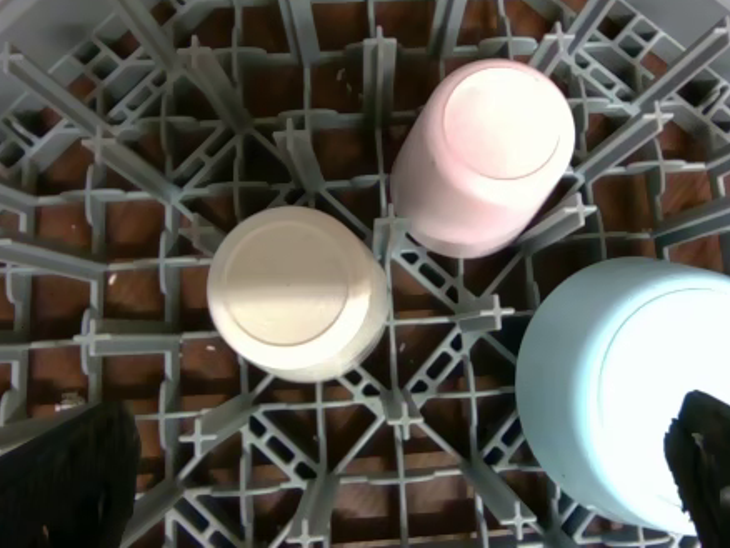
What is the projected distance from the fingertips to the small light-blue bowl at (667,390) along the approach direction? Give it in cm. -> 8.5
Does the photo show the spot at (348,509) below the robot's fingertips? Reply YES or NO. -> YES
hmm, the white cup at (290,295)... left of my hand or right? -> left
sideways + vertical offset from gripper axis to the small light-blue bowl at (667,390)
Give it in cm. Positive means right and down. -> 9.9, 5.8
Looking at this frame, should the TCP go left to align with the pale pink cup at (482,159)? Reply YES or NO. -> NO
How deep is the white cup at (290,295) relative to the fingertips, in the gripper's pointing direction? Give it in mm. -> 91
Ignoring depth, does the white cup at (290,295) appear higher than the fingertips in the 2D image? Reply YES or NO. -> YES
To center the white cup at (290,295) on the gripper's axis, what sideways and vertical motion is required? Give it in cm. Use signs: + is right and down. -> -3.7, 2.3
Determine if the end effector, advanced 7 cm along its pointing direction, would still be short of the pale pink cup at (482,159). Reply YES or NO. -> YES
